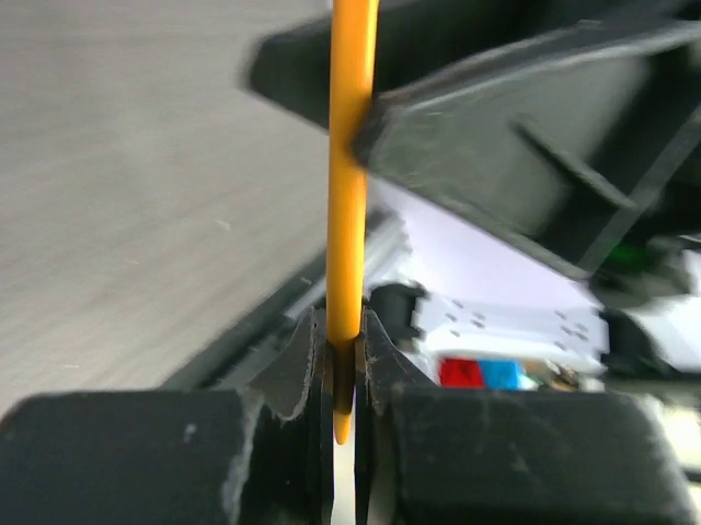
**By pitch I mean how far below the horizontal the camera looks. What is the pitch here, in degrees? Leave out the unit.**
31

